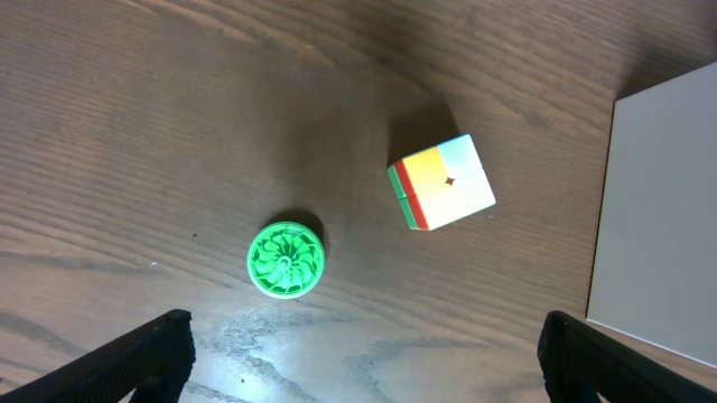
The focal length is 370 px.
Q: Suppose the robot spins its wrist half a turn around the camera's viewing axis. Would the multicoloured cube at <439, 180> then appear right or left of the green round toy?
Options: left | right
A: left
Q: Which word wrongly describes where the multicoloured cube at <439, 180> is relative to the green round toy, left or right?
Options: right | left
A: left
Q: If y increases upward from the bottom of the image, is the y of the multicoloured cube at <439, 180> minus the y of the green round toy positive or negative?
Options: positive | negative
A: positive
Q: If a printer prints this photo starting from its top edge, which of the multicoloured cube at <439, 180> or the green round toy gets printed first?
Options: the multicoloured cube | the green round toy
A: the multicoloured cube
